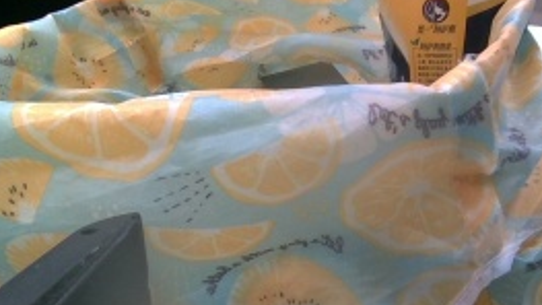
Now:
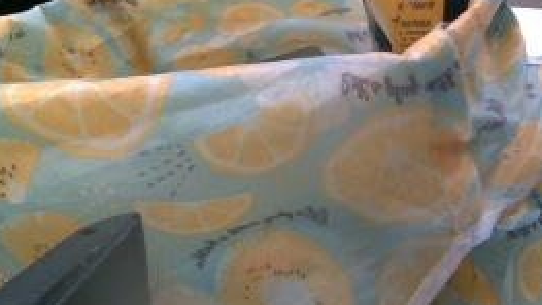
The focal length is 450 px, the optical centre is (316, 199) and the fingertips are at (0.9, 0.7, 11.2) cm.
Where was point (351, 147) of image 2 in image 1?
[373, 177]
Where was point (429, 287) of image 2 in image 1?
out of view
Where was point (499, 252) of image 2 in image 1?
[517, 284]
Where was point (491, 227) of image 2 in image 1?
[511, 260]
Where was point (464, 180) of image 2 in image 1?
[486, 212]
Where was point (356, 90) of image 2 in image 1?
[384, 122]
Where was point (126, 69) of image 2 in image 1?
[137, 79]
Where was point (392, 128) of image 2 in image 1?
[417, 160]
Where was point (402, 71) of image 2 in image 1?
[432, 103]
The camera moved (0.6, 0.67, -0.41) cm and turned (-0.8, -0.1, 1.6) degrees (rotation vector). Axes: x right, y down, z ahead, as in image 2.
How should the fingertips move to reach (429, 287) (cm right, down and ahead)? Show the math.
In image 1: out of view, so can't triangulate
Estimated depth ≈ 13.9 cm
Right of the camera = (x - centre x) × depth / focal length = (429 - 316) × 13.9 / 450 = 3.5 cm
Down from the camera = (y - centre y) × depth / focal length = (287 - 199) × 13.9 / 450 = 2.7 cm
From the fingertips = (right, down, depth) - fingertips = (3.5, 2.7, 13.9) - (0.9, 0.7, 11.2) = (2.6, 2.0, 2.7) cm
Is that point where the fingertips would close? no
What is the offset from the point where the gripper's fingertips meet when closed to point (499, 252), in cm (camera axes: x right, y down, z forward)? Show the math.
In image 1: (517, 284)
Lens distortion: small
Corrected for the turn = (517, 284) rotated by (0.8, 0.1, -1.6) degrees = (520, 272)
Parallax in x = 520 - 499 = 21 px
Pixels from centre = 520 - 316 = 204 px
Depth = (focal length × move right - pixels from centre × move ahead) / parallax = (450 × 0.6 - 204 × (-0.41)) / 21 = (270 - (-83.64)) / 21 = 353.64 / 21 = 16.8 cm
Right of the camera = (x - centre x) × depth / focal length = (499 - 316) × 16.8 / 450 = 6.8 cm
Down from the camera = (y - centre y) × depth / focal length = (252 - 199) × 16.8 / 450 = 2.0 cm
From the fingertips = (right, down, depth) - fingertips = (6.8, 2.0, 16.8) - (0.9, 0.7, 11.2) = (5.9, 1.3, 5.6) cm
Is that point where the fingertips would close? no
